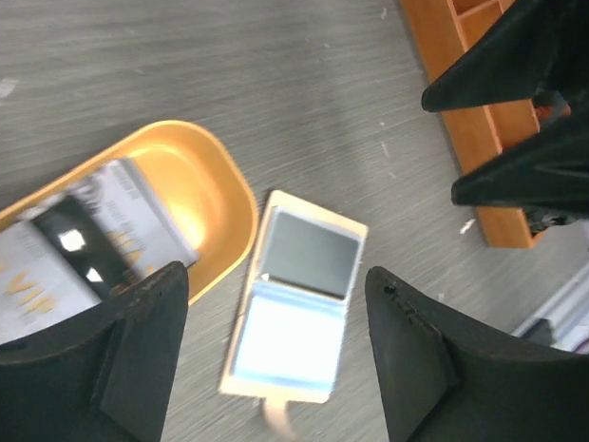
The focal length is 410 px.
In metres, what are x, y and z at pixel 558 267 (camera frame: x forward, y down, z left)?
(0.590, 0.066, -0.375)

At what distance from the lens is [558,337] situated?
0.579m

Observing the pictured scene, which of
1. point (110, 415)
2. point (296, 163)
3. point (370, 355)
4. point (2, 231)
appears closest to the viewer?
point (110, 415)

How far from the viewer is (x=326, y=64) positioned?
366 mm

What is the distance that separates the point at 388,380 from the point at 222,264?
174 mm

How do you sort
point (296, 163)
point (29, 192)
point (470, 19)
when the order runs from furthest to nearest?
point (470, 19) → point (296, 163) → point (29, 192)

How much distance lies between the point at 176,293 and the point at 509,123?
0.466 meters

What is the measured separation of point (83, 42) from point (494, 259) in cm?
47.6

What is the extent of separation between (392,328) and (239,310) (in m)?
0.212

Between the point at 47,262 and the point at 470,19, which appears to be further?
the point at 470,19

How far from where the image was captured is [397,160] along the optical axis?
1.354 ft

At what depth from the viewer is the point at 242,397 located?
31.0 centimetres

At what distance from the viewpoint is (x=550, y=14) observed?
0.678ft

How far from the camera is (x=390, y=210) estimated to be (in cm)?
40.5

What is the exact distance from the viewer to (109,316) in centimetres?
9.1

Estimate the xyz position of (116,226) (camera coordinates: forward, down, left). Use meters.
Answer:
(0.253, 0.004, 0.112)

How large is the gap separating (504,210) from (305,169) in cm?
24.7

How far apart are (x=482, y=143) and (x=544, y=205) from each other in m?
0.270

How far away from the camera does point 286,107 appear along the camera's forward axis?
1.118ft

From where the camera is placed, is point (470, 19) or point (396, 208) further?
point (470, 19)

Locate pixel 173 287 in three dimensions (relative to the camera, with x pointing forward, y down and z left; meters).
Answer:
(0.127, 0.021, 0.038)

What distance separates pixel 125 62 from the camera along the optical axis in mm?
270

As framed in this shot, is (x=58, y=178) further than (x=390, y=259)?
No
